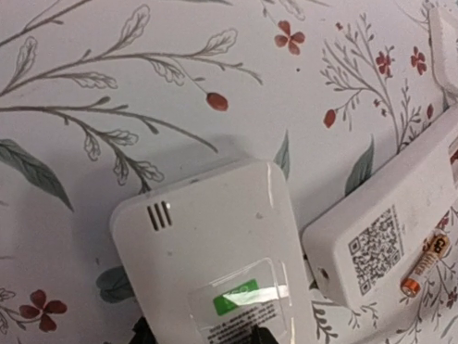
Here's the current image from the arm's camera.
If the gripper were to line up with the orange battery, would it shift left or right? -> right
From where this photo was taken, how far away is the orange battery in centimetres? -> 14.2 cm
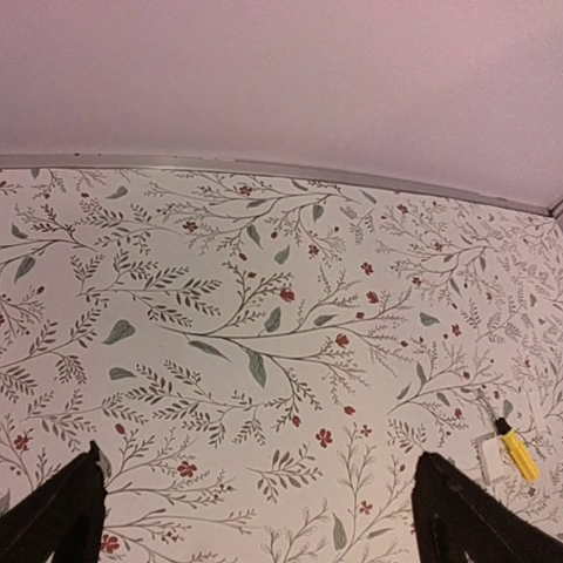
If the gripper were to line up with the yellow-handled screwdriver, would it shift left or right? -> right
From where this photo was taken, how far away is the yellow-handled screwdriver in centimetres? -> 37.1 cm
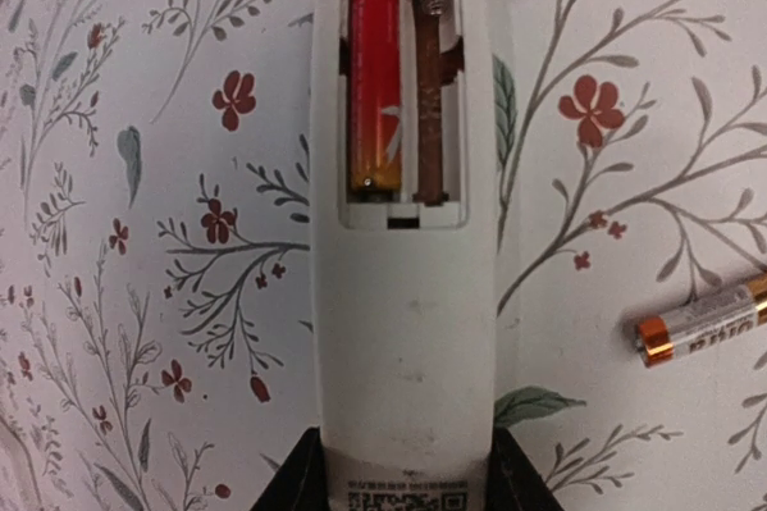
If the gripper were to line up with the gold battery at <730, 313>, would it shift left or right? -> right
From where this photo was taken, how far away is the red battery at <374, 133> in centimetres? -> 8.0 cm
